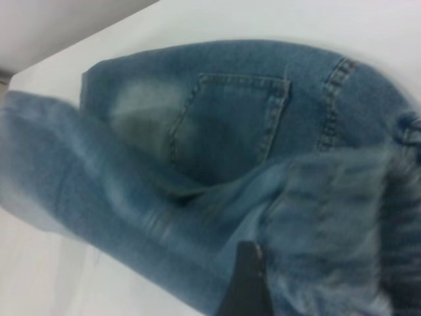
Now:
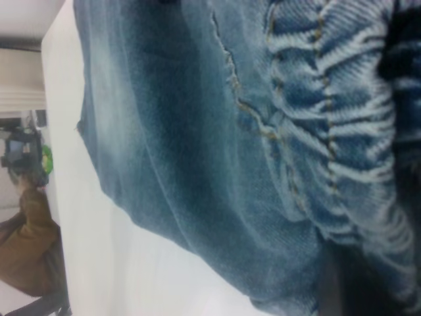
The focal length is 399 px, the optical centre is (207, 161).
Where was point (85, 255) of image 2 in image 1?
[20, 289]
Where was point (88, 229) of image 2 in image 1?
[31, 262]
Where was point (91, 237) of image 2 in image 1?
[34, 271]
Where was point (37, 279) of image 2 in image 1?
out of view
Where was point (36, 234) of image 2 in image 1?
out of view
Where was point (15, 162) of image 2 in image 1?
out of view
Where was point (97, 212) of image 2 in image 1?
[48, 247]
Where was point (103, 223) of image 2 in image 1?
[55, 258]
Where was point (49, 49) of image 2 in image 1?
[20, 85]
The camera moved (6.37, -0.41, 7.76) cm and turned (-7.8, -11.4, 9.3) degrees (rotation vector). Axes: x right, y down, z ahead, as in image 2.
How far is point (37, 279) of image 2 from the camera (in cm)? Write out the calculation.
Match in image 1: out of view, so can't triangulate
Estimated depth ≈ 197.0 cm
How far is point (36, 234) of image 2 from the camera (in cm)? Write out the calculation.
Match in image 1: out of view, so can't triangulate
Estimated depth ≈ 184.1 cm
